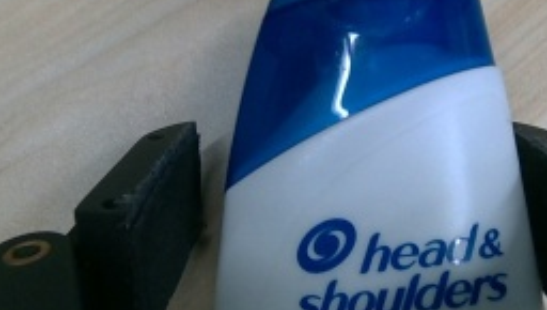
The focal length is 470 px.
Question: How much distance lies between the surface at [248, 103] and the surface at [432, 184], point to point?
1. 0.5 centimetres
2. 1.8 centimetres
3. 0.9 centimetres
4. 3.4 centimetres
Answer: 4. 3.4 centimetres

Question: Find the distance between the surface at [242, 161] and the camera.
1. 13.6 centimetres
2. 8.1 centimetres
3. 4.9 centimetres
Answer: 2. 8.1 centimetres

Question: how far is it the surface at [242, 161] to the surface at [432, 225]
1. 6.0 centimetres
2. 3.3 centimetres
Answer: 2. 3.3 centimetres

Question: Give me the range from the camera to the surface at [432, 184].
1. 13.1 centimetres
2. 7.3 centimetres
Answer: 2. 7.3 centimetres

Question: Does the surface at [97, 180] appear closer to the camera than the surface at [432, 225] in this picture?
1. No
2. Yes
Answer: 1. No

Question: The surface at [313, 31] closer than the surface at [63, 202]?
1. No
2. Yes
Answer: 2. Yes

